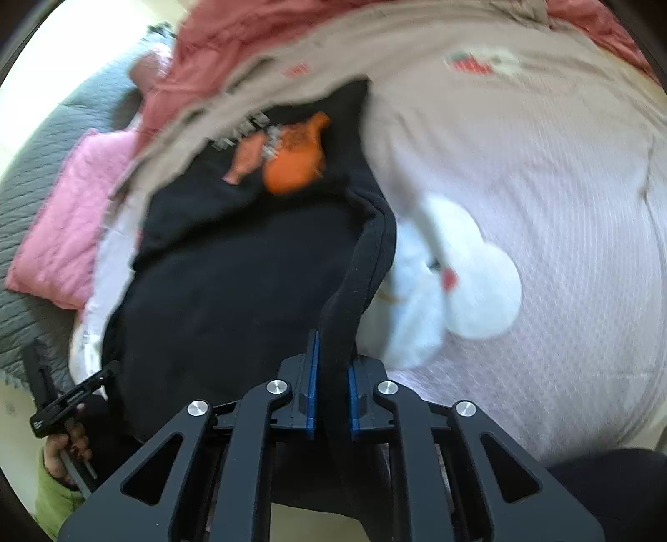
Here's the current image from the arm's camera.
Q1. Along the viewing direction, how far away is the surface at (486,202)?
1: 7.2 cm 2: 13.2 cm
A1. 2

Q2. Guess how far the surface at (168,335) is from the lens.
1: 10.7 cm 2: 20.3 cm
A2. 2

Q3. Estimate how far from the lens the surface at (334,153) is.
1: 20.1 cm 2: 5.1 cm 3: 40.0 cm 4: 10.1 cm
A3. 1

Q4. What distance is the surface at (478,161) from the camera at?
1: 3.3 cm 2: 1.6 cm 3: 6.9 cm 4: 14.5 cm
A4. 4

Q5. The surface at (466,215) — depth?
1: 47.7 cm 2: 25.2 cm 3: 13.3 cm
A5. 3

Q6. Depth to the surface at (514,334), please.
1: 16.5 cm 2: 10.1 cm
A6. 2

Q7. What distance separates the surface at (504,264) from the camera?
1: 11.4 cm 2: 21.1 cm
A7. 1

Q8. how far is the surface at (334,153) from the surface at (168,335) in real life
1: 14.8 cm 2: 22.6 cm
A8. 2

